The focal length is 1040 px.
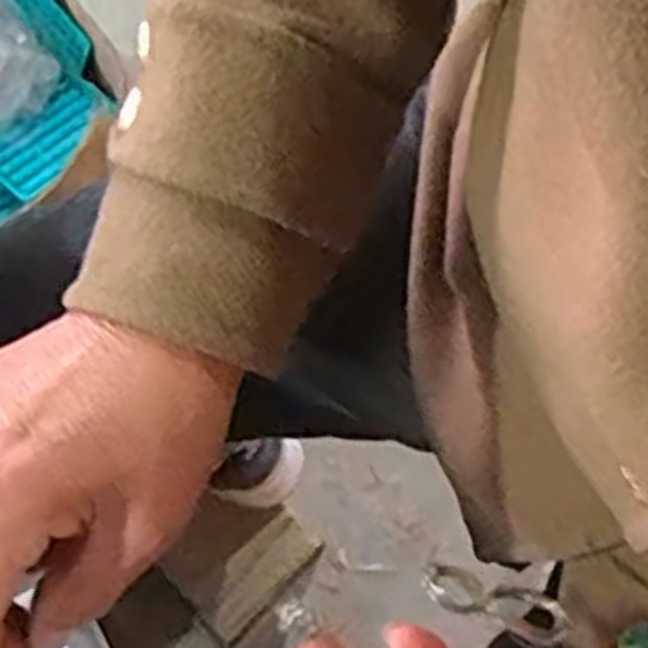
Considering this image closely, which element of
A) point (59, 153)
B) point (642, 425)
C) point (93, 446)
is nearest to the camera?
point (642, 425)

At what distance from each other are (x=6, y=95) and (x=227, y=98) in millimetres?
694

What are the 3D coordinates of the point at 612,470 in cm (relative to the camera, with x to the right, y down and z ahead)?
(7.5, 3.8, 26.6)

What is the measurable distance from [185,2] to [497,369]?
17.9 cm

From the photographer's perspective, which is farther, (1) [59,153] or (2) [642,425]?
(1) [59,153]

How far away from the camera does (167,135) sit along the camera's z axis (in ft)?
1.011

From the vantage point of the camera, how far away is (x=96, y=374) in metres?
0.297

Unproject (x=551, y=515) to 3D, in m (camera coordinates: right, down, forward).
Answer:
(0.087, 0.073, 0.390)

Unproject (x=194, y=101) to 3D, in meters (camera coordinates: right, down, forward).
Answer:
(-0.037, -0.064, 0.305)

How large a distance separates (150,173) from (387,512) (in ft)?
2.576

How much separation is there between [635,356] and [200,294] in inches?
5.34

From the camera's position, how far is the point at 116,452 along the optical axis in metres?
0.294

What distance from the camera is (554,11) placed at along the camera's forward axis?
21.0 cm

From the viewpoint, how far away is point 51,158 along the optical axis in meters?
0.969

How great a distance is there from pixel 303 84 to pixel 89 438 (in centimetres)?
12.0

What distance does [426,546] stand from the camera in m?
1.029

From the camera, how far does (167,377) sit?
0.301 m

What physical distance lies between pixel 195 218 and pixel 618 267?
13.8 cm

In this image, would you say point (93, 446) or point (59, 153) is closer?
point (93, 446)

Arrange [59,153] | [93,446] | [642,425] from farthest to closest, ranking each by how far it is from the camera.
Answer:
[59,153] > [93,446] > [642,425]

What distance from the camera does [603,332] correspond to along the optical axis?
22.0 centimetres

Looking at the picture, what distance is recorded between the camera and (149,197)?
31.2 centimetres
